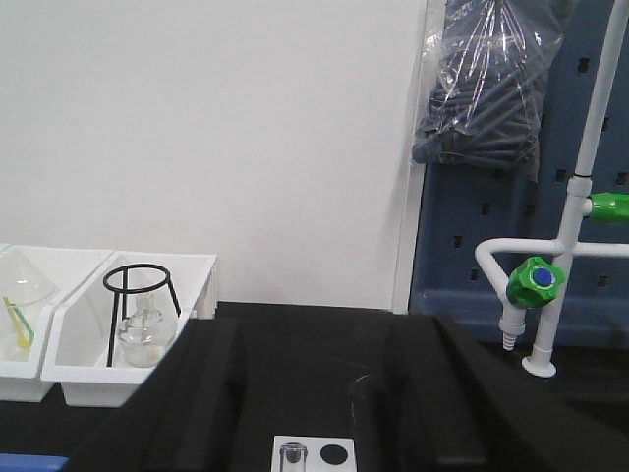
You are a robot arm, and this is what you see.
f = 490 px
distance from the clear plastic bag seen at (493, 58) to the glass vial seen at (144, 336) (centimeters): 58.5
